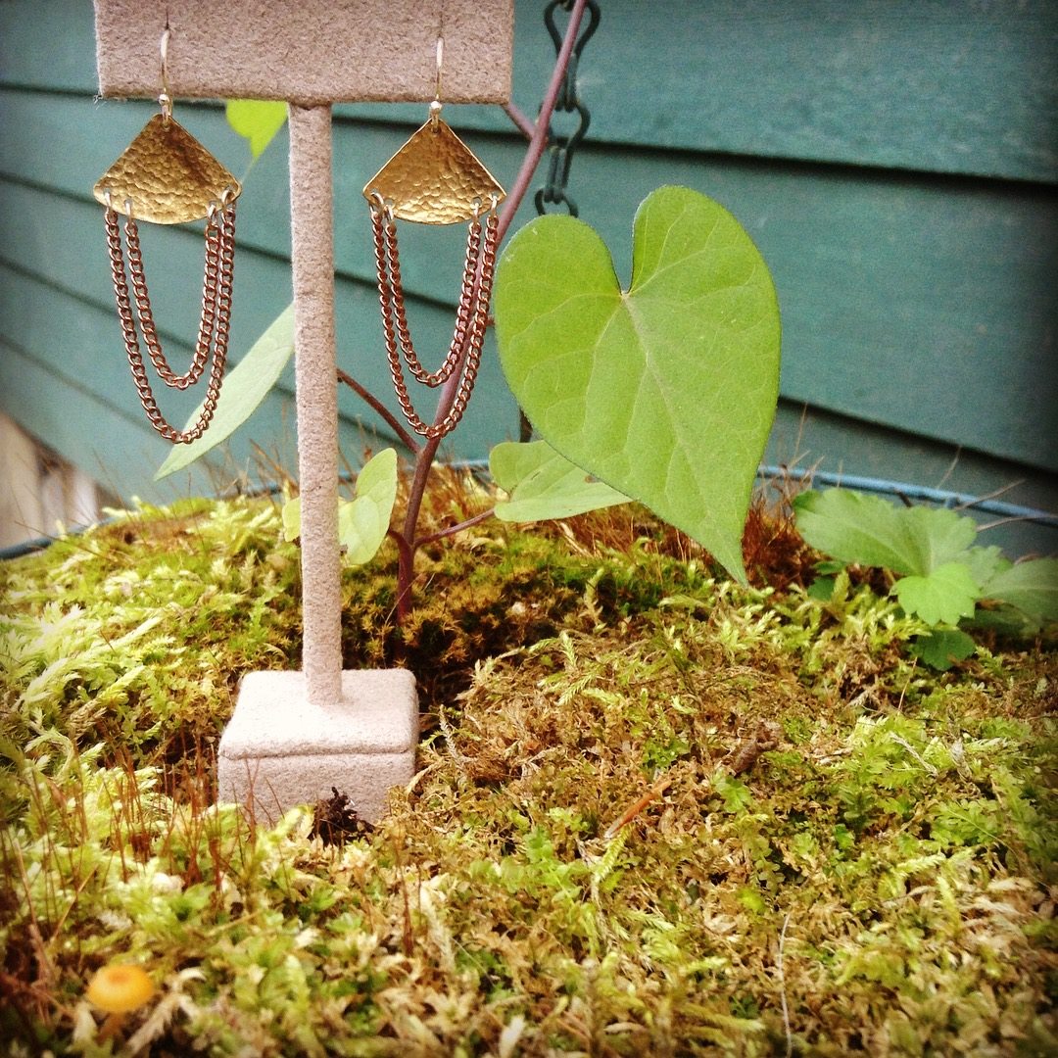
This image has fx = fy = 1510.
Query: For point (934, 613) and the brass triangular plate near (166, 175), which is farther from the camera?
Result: point (934, 613)
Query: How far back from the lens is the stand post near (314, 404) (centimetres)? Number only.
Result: 26.7
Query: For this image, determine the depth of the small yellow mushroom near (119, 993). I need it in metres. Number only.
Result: 0.204
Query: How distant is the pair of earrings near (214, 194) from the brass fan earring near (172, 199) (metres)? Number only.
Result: 0.007
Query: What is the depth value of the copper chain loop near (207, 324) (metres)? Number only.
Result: 0.269
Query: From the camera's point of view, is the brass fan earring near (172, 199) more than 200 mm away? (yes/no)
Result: yes
